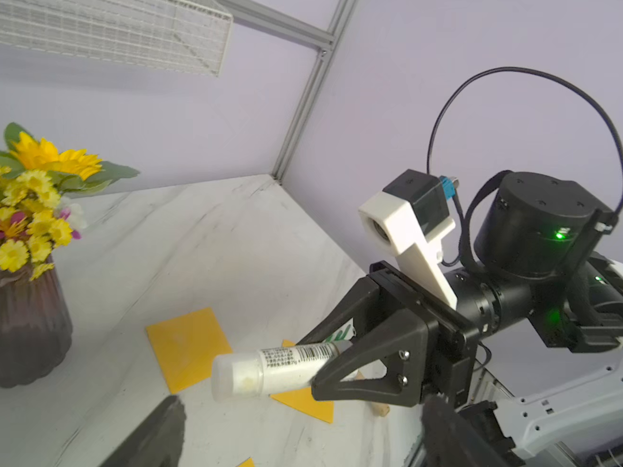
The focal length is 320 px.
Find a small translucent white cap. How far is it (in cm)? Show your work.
Location: (236, 380)
Opposite edges: (211, 379), (262, 373)
Size in the image = sqrt((262 - 211)^2 + (379 - 373)^2) = 51 px
Physical size: about 3.0 cm
Distance = focal length * physical size / size in the image = 320 * 3.0 / 51 = 18.8 cm
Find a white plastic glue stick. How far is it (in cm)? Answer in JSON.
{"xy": [278, 370], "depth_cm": 19.5}
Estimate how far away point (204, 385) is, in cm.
47.2
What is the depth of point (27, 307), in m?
0.329
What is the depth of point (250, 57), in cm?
71.8
